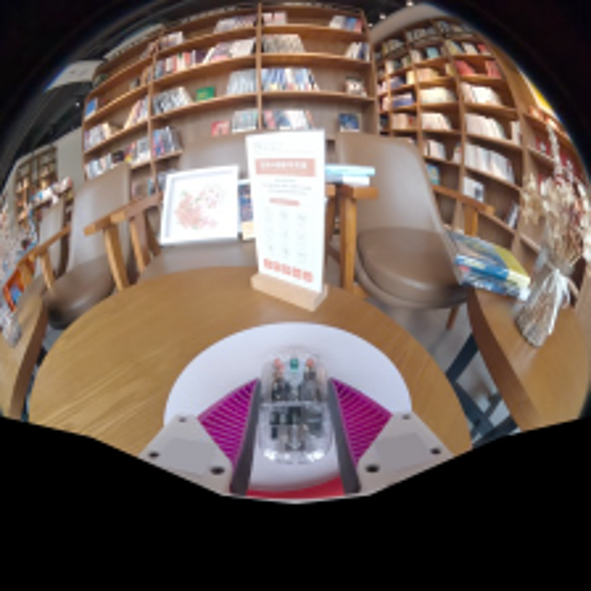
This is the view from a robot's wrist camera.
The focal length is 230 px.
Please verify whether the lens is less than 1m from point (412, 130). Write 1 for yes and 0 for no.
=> 0
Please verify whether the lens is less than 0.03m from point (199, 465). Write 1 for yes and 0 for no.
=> 0
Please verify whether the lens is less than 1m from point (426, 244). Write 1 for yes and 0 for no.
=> 1
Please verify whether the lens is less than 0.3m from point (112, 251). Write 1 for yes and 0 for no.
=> 0
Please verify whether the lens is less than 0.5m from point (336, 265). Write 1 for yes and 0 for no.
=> 0
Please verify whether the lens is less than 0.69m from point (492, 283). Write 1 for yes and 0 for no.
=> 1
